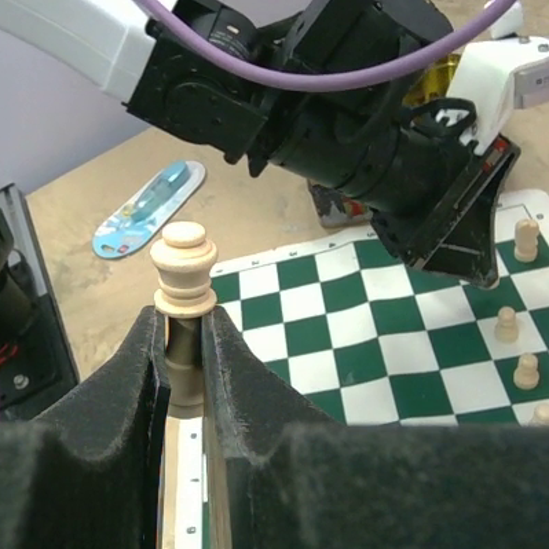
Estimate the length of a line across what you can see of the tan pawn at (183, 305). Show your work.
Physical size ≈ 4.9 cm
Edges: (183, 222), (183, 417)
Size in pixels = 417 − 222 = 195 px
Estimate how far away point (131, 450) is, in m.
0.06
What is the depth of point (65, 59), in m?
0.34
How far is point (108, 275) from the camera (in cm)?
64.9
